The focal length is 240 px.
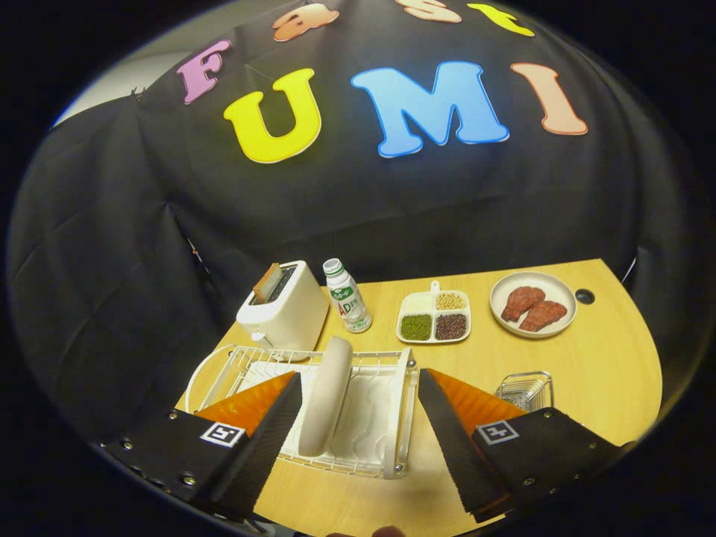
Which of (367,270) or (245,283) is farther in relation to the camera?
(245,283)

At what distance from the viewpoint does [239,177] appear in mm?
647

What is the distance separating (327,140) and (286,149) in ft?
0.398

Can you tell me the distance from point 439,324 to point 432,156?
1.525 ft

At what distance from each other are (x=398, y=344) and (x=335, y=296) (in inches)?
6.98

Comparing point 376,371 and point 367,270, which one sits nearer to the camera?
point 376,371

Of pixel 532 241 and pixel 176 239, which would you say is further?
pixel 176 239

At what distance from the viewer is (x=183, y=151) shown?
0.599m

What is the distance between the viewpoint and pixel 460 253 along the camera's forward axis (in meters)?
0.681

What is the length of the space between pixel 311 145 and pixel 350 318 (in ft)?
1.702

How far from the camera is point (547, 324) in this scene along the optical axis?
37.7 centimetres

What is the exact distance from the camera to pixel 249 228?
753 millimetres

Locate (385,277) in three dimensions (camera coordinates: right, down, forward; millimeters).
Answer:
(87, 34, 780)

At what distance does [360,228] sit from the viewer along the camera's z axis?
69.4cm

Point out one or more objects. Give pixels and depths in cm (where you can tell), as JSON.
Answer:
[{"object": "plate", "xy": [327, 394]}, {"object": "dish rack", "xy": [395, 418], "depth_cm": 22.6}]

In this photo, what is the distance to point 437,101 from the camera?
1.444 feet

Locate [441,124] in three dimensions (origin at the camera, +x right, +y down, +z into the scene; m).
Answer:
(0.201, -0.412, 0.477)

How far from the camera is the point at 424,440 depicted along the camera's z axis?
0.278 metres
